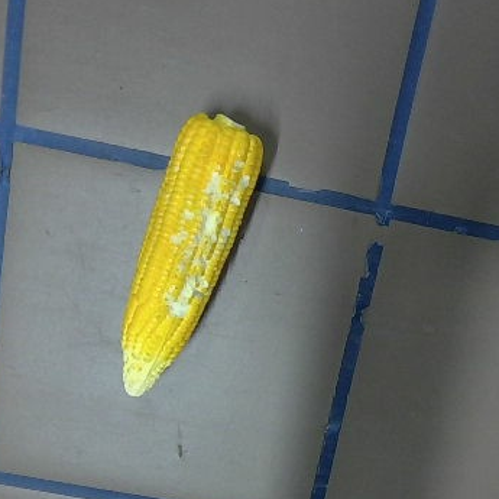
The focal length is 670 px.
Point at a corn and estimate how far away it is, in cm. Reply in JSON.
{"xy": [214, 167], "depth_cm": 37.6}
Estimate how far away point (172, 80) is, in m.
0.407
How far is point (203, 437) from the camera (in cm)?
46.6
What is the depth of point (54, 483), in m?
0.471
